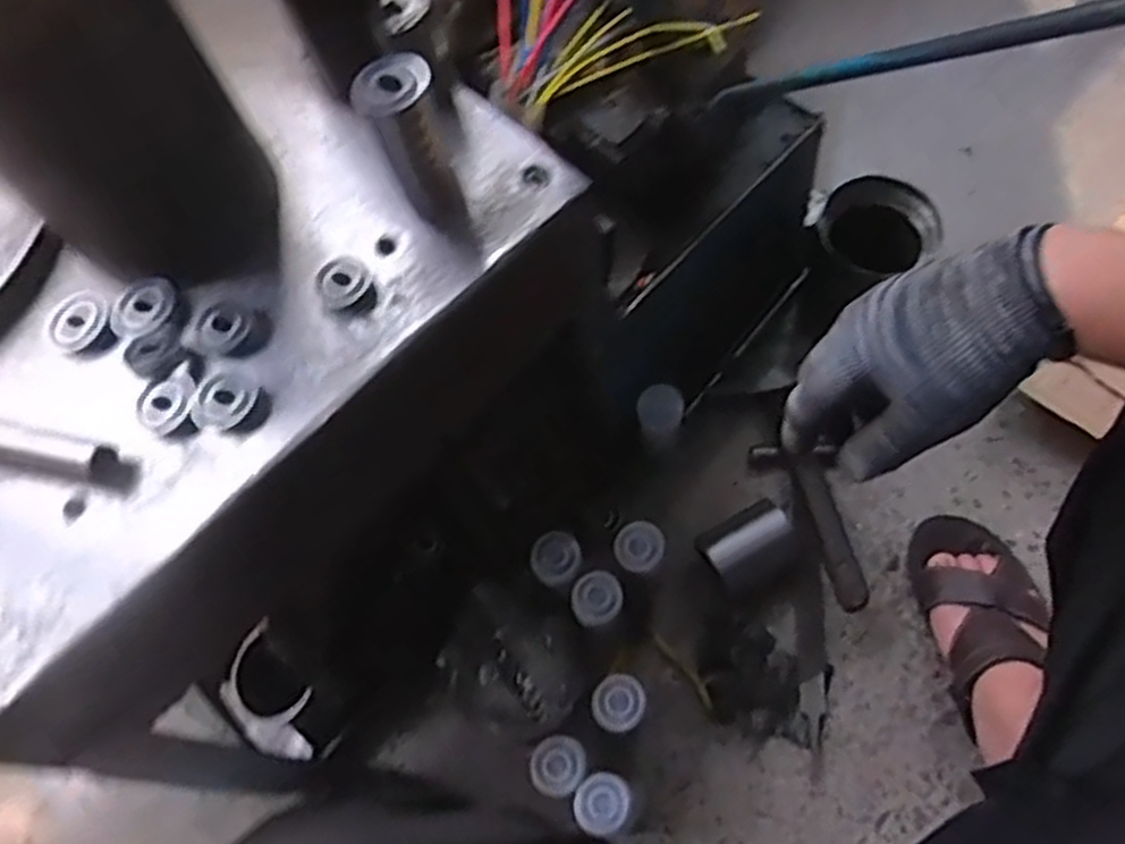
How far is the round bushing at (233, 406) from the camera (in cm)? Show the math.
Edges: (191, 404), (267, 404)
True size: about 4.3 cm
Size in the image = 267 - 191 = 76 px
Focal length: about 910 px
Distance from the camera = focal length * true size / size in the image = 910 * 4.3 / 76 = 51.5 cm
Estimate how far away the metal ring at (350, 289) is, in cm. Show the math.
Edges: (316, 286), (376, 286)
True size: about 3.6 cm
Size in the image = 376 - 316 = 60 px
Distance from the camera = focal length * true size / size in the image = 910 * 3.6 / 60 = 54.6 cm
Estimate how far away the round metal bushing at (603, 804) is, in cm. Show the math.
Edges: (603, 771), (603, 837)
True size: about 5.3 cm
Size in the image = 837 - 771 = 66 px
Distance from the camera = focal length * true size / size in the image = 910 * 5.3 / 66 = 73.1 cm
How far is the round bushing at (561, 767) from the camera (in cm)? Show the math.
Edges: (558, 734), (558, 799)
True size: about 5.3 cm
Size in the image = 799 - 734 = 65 px
Distance from the camera = focal length * true size / size in the image = 910 * 5.3 / 65 = 74.2 cm
